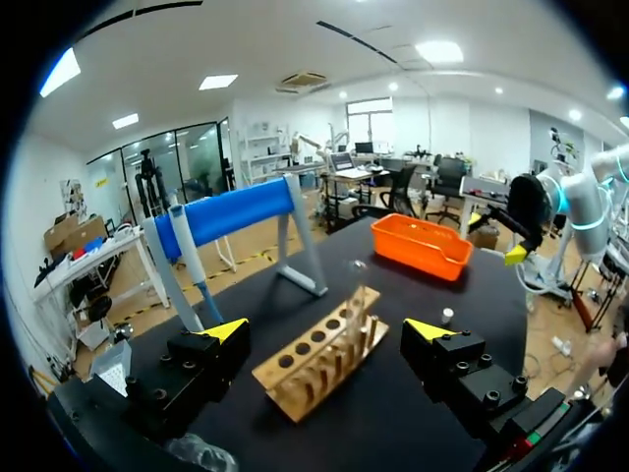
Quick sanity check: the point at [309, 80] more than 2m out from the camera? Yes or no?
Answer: Yes.
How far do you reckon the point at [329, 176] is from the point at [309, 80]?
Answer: 2.83m.
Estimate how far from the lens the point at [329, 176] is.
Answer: 2.14m.
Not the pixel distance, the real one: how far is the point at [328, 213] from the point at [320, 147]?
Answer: 0.97m.
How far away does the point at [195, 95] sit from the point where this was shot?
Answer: 2.66m.
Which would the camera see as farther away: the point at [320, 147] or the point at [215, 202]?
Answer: The point at [320, 147].
